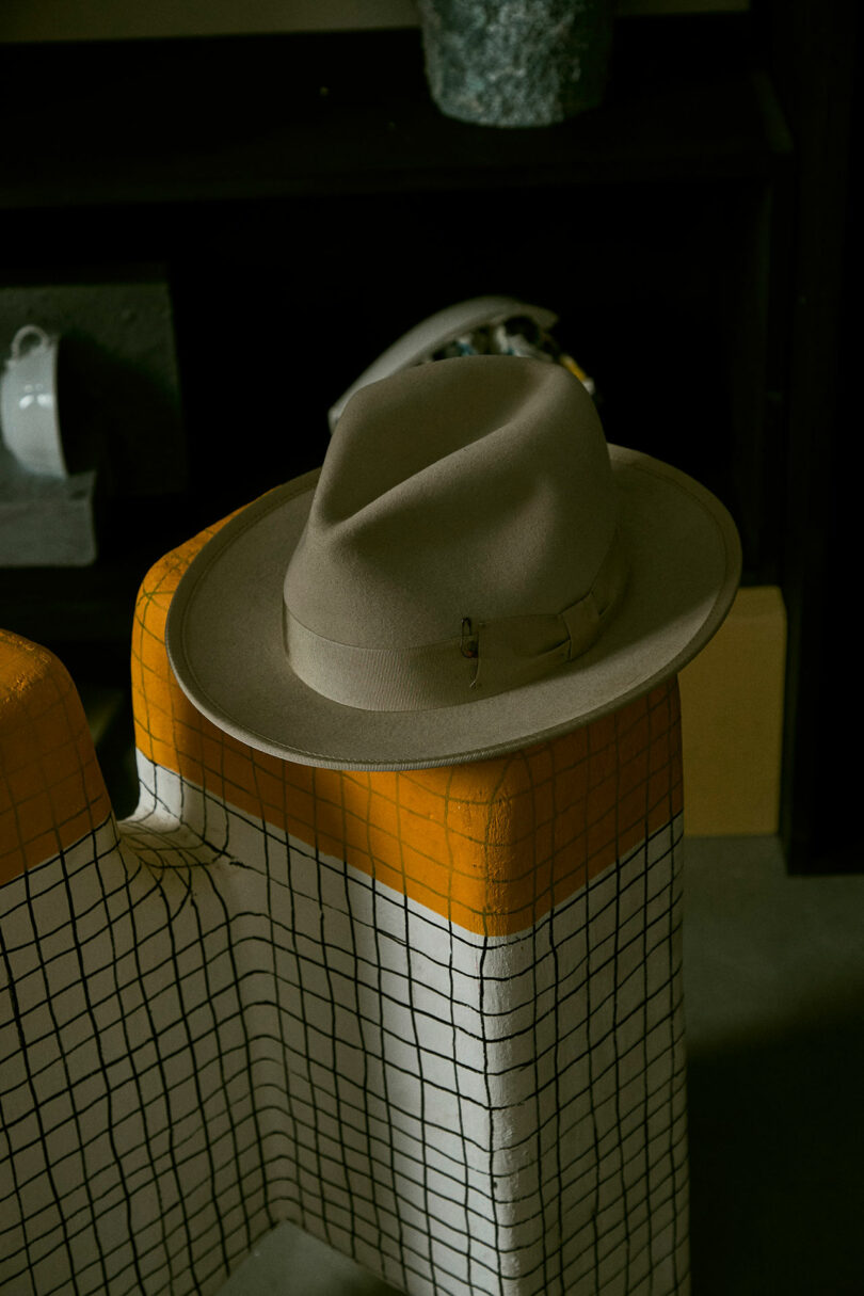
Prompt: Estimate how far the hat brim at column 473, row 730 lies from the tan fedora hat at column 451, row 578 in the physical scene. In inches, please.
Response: 3.3 inches

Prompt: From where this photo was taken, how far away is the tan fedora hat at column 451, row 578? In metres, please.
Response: 1.244 metres

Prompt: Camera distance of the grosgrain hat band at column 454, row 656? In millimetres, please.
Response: 1244 millimetres

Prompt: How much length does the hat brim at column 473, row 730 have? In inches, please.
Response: 12.9 inches

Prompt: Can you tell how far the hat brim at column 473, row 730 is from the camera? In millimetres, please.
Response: 1241 millimetres

